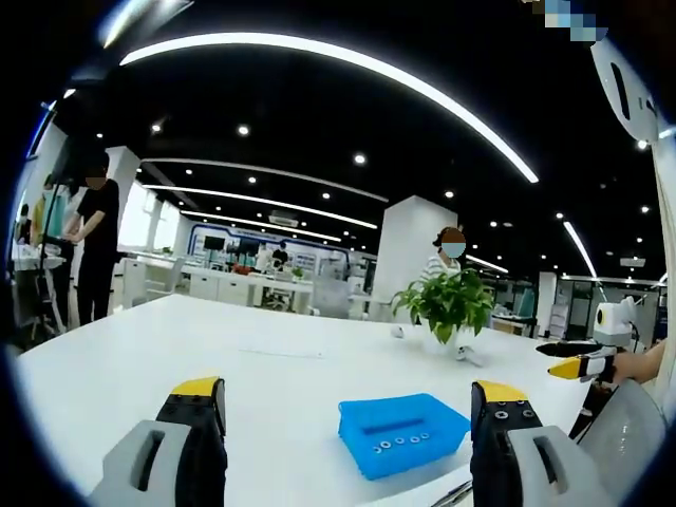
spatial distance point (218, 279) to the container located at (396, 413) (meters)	2.55
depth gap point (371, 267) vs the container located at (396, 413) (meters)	4.72
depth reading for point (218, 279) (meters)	2.26
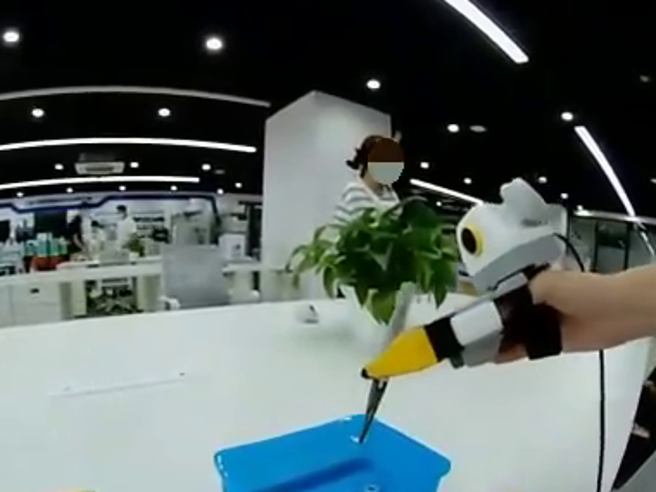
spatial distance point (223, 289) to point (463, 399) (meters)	1.99
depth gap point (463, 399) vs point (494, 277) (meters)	0.24
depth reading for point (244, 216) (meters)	5.23
